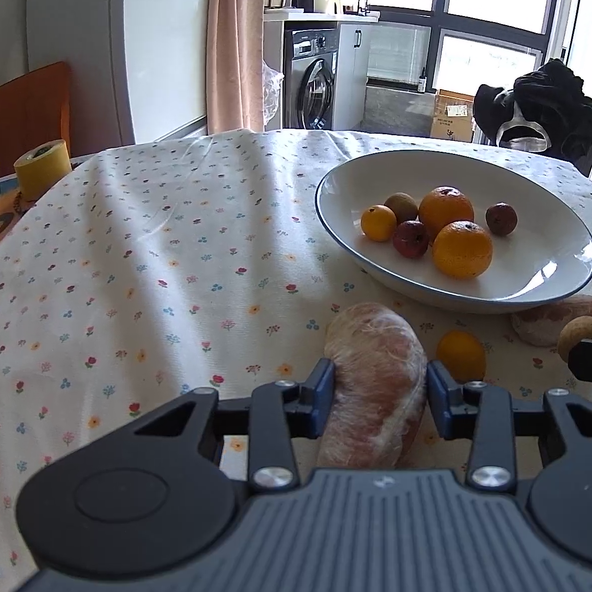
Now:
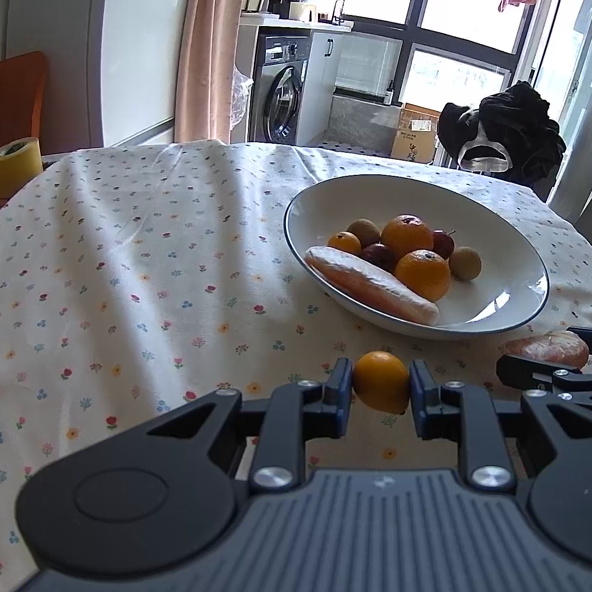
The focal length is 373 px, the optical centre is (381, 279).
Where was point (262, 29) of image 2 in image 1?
[287, 24]
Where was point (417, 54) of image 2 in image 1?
[447, 40]
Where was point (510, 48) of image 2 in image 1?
[539, 28]
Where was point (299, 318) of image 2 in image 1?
[334, 296]
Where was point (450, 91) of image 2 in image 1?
[483, 75]
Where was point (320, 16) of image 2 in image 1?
[345, 8]
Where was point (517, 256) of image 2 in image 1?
[562, 227]
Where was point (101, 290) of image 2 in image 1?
[128, 278]
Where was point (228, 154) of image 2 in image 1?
[258, 140]
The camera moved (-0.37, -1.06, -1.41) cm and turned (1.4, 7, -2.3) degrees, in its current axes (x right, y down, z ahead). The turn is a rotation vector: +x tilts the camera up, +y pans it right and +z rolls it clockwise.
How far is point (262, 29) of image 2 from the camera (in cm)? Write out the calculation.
Same point in image 1: (287, 24)
Lens distortion: too large to triangulate
Depth: about 124.0 cm
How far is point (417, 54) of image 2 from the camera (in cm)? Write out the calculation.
Same point in image 1: (447, 40)
Lens distortion: too large to triangulate
Depth: about 240.8 cm
